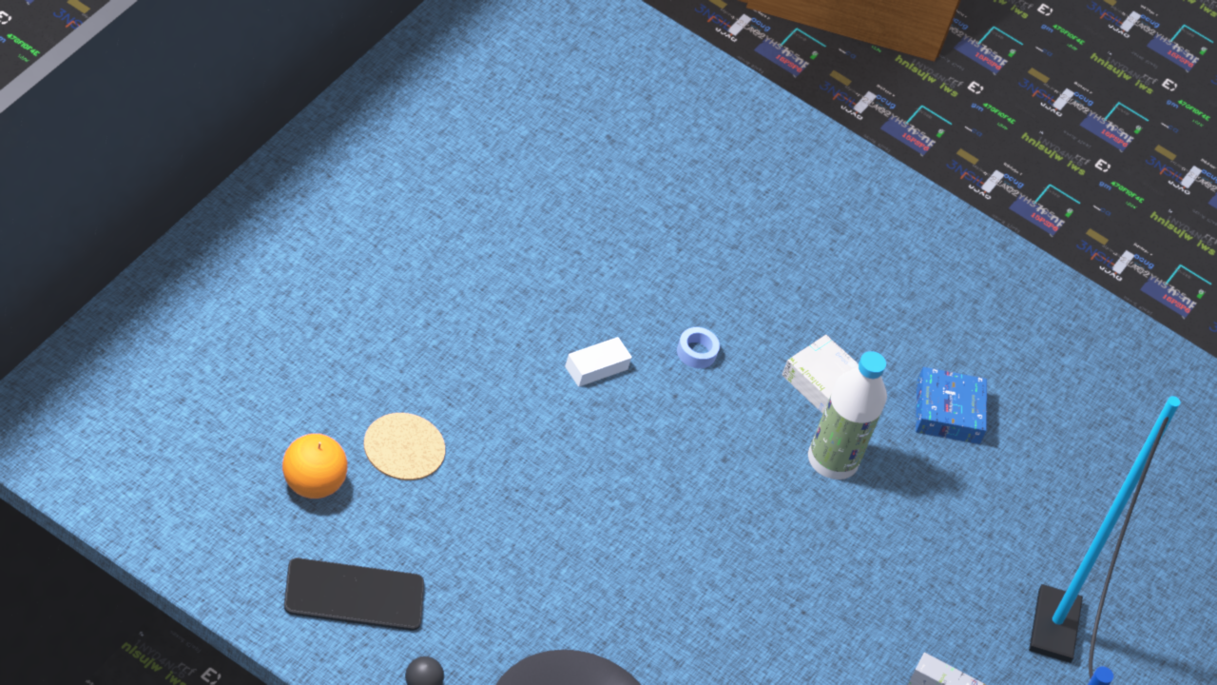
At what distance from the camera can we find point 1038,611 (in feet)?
12.702

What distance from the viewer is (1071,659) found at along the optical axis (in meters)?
3.844

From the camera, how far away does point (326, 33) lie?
407.9 centimetres

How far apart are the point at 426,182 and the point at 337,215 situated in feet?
0.424

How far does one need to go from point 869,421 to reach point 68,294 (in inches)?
36.77

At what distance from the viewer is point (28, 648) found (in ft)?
14.438

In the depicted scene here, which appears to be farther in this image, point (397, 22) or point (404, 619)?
point (397, 22)

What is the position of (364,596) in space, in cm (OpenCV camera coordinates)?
(-27.1, 28.2, 370.9)

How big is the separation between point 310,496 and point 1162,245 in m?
2.272

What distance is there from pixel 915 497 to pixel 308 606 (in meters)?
0.754

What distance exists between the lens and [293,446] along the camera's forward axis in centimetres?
375.9

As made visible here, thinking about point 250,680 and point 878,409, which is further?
point 250,680

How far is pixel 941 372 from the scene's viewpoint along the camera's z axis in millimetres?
4050

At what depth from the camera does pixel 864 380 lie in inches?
151.07

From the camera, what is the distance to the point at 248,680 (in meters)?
4.736

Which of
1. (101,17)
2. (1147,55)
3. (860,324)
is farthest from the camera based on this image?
(1147,55)

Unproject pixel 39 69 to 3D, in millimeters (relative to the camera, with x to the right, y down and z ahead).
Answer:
(-588, -282, 3457)
